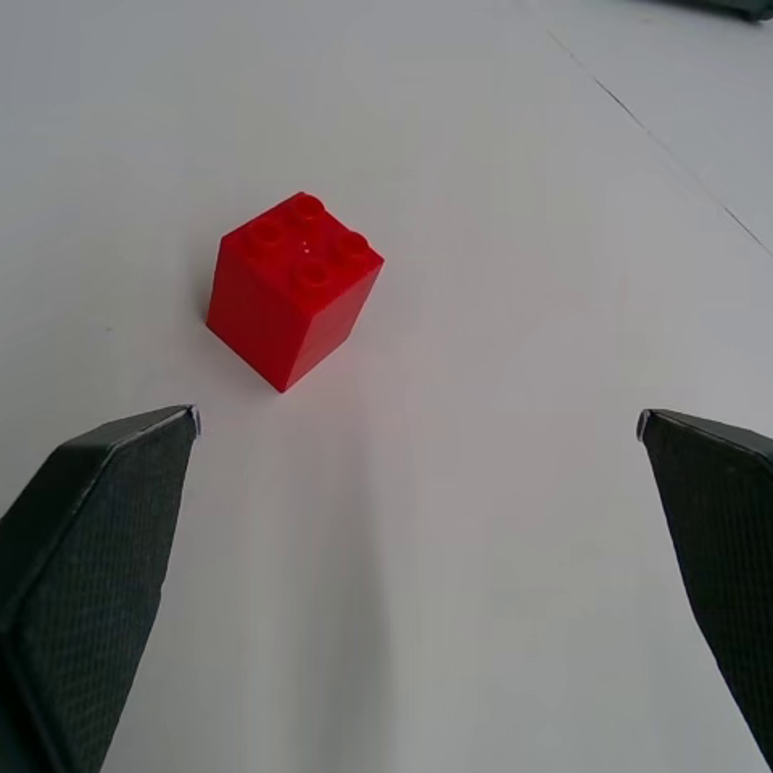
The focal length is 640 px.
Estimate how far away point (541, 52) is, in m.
0.354
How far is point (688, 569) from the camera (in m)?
0.086
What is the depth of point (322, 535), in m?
0.156
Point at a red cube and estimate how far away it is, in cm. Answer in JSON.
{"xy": [295, 274], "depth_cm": 15.0}
